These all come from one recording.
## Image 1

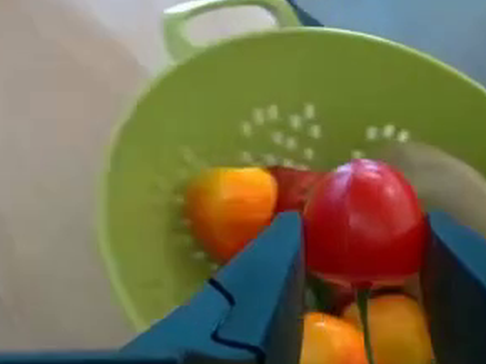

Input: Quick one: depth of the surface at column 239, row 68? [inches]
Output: Roughly 7.8 inches from the viewpoint.
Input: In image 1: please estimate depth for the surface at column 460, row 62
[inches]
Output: 77.8 inches.
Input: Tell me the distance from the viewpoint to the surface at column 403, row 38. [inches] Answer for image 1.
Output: It's 79.3 inches away.
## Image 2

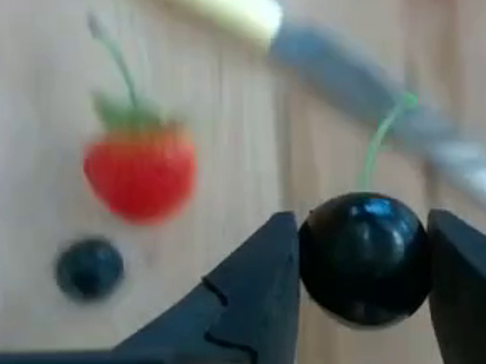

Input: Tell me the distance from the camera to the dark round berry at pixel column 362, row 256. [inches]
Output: Estimated at 3.6 inches.
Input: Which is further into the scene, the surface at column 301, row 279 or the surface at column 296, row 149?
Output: The more distant is the surface at column 296, row 149.
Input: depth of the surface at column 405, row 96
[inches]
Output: Somewhere near 6.3 inches.
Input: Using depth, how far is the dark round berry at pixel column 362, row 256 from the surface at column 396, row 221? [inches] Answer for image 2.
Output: They're about 0.4 inches apart.
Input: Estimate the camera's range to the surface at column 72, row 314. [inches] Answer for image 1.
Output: About 7.9 inches from the camera.
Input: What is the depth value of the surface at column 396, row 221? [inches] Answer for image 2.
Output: Estimated at 3.7 inches.
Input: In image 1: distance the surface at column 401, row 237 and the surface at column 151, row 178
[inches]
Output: Somewhere around 4.0 inches.
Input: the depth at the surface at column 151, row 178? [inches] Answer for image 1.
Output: It's roughly 7.1 inches from the lens.
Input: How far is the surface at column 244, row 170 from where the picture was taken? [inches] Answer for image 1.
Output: Close to 7.6 inches.
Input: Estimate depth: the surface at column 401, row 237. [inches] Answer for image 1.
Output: About 3.8 inches.
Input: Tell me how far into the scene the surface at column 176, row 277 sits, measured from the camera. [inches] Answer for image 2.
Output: Its depth is about 5.6 inches.
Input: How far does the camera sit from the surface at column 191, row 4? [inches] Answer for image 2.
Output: Approximately 6.1 inches.
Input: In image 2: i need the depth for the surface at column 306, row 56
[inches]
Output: Its depth is about 6.1 inches.
